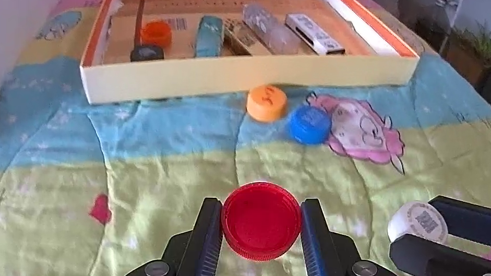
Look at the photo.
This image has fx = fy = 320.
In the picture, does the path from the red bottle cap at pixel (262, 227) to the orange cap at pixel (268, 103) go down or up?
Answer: up
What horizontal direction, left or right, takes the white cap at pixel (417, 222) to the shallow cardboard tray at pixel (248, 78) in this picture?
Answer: left
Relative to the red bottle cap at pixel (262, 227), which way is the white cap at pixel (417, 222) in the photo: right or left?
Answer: right
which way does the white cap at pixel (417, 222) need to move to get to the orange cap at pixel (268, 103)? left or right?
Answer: left
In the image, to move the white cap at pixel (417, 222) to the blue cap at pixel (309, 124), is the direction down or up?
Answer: up
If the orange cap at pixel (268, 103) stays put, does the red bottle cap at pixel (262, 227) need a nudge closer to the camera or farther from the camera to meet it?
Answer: farther
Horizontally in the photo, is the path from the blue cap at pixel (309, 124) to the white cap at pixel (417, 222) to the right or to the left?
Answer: right
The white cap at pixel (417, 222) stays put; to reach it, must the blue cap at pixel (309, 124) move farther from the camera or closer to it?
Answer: closer
